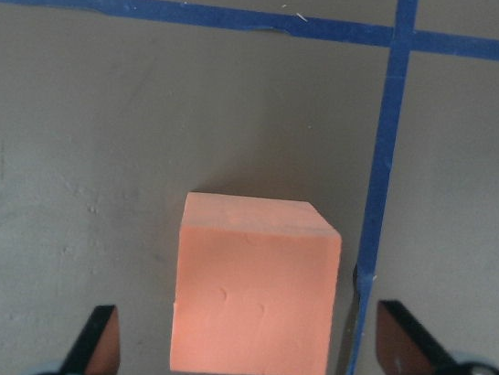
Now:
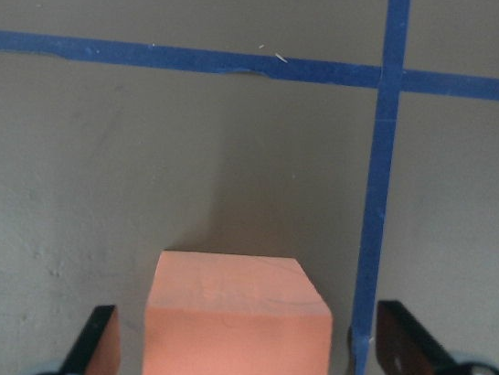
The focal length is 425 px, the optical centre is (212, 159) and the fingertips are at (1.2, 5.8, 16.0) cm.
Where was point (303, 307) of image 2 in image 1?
[316, 231]
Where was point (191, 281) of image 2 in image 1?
[217, 212]
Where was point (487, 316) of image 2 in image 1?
[482, 259]
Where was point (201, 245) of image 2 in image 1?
[224, 188]
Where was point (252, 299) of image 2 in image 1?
[272, 225]
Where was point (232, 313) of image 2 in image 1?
[254, 233]
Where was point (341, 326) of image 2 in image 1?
[348, 263]
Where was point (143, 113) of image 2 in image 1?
[175, 66]
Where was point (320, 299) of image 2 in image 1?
[331, 227]
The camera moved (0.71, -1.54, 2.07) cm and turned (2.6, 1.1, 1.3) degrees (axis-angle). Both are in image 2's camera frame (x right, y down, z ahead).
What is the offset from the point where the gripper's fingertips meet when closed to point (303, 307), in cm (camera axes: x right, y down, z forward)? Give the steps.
Same point in image 1: (316, 231)
Lens distortion: small
With the camera's turn undone = (316, 231) rotated by (-2.6, -1.1, -1.3) degrees = (310, 248)
Parallax in y = 248 - 307 = -59 px
Pixels from centre = 248 - 159 = 89 px
Depth = (focal length × move down - pixels from centre × move ahead) / parallax = (425 × (-1.54) - 89 × 2.07) / (-59) = (-654.5 - 184.23) / (-59) = -838.73 / (-59) = 14.2 cm
Right of the camera = (x - centre x) × depth / focal length = (303 - 212) × 14.2 / 425 = 3.0 cm
Down from the camera = (y - centre y) × depth / focal length = (307 - 159) × 14.2 / 425 = 4.9 cm
Offset = (right, down, depth) - fingertips = (3.0, 4.9, 14.2) - (1.2, 5.8, 16.0) = (1.8, -0.9, -1.8) cm
Would the fingertips close on that exact spot? yes
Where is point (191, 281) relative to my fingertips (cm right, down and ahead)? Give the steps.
Same point in image 1: (217, 212)
Lens distortion: small
With the camera's turn undone = (217, 212) rotated by (-2.6, -1.1, -1.3) degrees = (210, 232)
Parallax in y = 232 - 281 = -49 px
Pixels from centre = 232 - 159 = 73 px
Depth = (focal length × move down - pixels from centre × move ahead) / parallax = (425 × (-1.54) - 73 × 2.07) / (-49) = (-654.5 - 151.11) / (-49) = -805.61 / (-49) = 16.4 cm
Right of the camera = (x - centre x) × depth / focal length = (191 - 212) × 16.4 / 425 = -0.8 cm
Down from the camera = (y - centre y) × depth / focal length = (281 - 159) × 16.4 / 425 = 4.7 cm
Offset = (right, down, depth) - fingertips = (-0.8, 4.7, 16.4) - (1.2, 5.8, 16.0) = (-2.0, -1.1, 0.4) cm
Would the fingertips close on that exact spot? maybe
